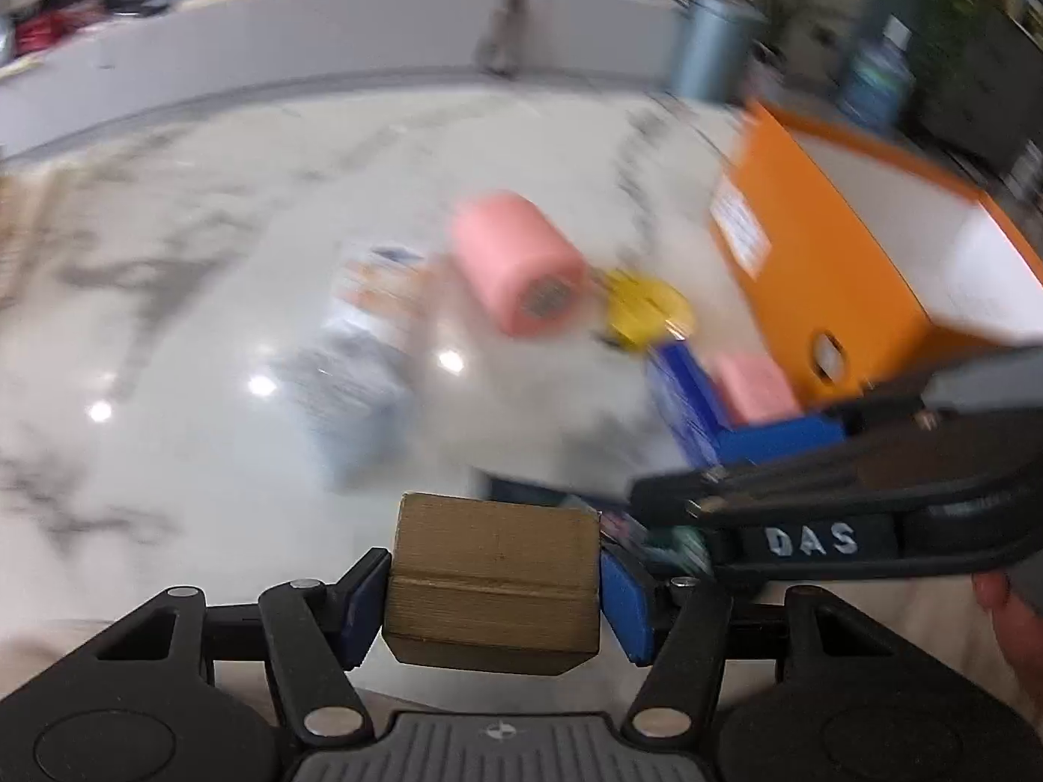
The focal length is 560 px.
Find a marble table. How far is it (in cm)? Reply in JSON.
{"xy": [160, 391], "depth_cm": 27.0}
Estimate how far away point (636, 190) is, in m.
0.424
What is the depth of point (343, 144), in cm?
42.3
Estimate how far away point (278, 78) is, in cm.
135.4
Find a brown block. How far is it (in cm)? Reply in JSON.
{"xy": [493, 592], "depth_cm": 12.4}
